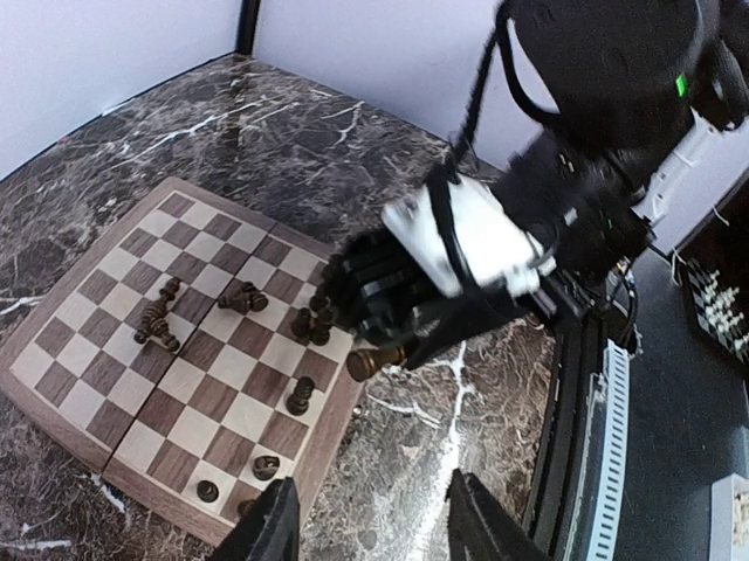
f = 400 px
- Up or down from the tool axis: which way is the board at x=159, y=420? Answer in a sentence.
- In the gripper frame, pointing straight at the board at x=159, y=420 requires the gripper to move down.
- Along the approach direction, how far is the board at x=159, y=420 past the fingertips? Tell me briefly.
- 5.1 inches.
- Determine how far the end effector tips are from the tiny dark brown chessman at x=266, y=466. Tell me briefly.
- Estimated at 7.2 inches.
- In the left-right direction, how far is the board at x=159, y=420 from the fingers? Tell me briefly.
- 6.0 inches left to line up with the board at x=159, y=420.
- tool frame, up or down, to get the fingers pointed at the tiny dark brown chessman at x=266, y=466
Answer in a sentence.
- To aim directly at the tiny dark brown chessman at x=266, y=466, the end effector must shift, in its own frame, down.
